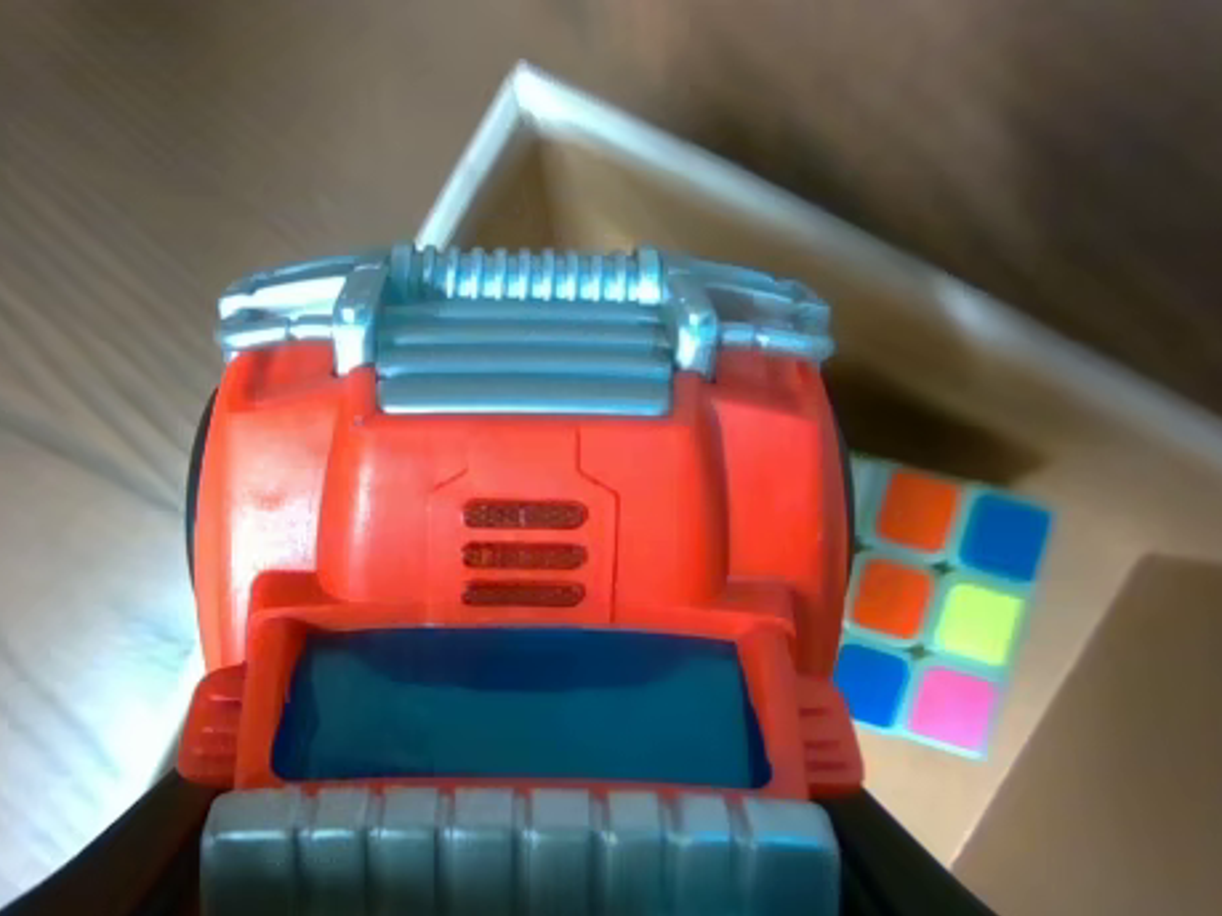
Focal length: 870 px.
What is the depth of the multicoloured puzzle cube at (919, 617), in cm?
18.7
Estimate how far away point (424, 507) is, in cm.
7.9
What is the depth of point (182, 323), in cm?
25.6
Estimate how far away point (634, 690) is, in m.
0.08
